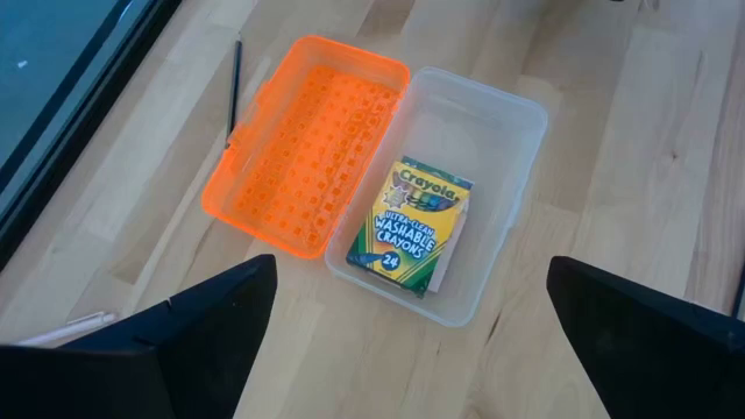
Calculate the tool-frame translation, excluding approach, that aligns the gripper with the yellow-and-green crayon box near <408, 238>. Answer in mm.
16 mm right, 70 mm down
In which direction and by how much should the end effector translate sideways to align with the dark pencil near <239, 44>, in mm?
175 mm left
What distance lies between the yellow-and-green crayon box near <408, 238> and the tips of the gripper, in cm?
roughly 20.4 cm
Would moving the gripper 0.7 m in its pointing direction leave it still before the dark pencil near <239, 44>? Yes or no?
no
